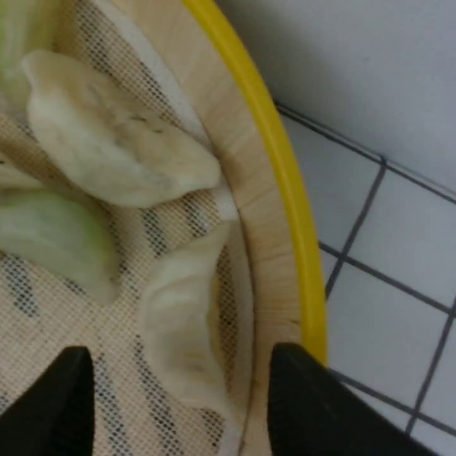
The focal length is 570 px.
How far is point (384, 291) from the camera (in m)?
0.215
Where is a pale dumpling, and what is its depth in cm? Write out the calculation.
Location: (124, 156)
Edge pixels: (32, 87), (181, 195)
Size in pixels = sqrt((181 - 32)^2 + (195 - 87)^2) = 184 px
Physical size ≈ 4.9 cm
Depth = focal length * physical size / size in pixels = 570 * 4.9 / 184 = 15.2 cm
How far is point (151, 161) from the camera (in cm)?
15.6
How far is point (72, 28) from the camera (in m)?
0.172
